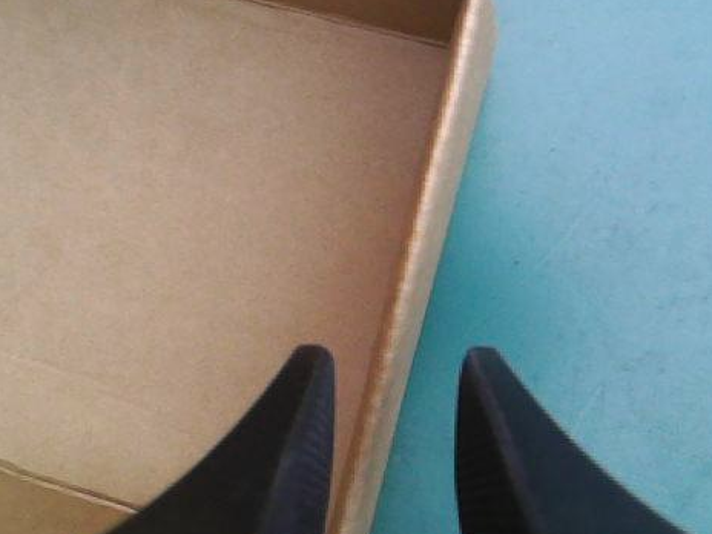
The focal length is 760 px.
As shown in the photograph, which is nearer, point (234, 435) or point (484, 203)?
point (234, 435)

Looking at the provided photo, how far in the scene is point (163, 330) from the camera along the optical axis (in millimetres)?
270

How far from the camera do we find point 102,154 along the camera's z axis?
0.27 meters

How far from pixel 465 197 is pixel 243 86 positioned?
3.36 inches

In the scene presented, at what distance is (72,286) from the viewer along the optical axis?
273mm

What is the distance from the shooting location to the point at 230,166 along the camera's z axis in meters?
0.26

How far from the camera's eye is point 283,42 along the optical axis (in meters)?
0.26

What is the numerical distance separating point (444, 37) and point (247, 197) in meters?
0.09

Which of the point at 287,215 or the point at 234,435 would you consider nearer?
the point at 234,435

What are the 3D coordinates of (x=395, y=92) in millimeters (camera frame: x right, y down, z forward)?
(13, -59, 252)

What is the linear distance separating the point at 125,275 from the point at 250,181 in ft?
0.18

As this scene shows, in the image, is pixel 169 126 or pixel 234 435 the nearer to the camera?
pixel 234 435

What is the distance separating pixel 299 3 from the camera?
0.818ft

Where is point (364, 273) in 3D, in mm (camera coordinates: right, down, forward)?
(3, 2, 258)

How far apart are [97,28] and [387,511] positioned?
0.19 metres

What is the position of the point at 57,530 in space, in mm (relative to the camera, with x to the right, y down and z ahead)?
(-96, 84, 259)

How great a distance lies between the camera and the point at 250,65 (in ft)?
0.85

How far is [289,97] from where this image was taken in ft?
0.84

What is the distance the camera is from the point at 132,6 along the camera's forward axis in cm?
26.3

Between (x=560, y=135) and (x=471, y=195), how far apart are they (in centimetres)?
3.5

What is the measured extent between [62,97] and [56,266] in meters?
0.06
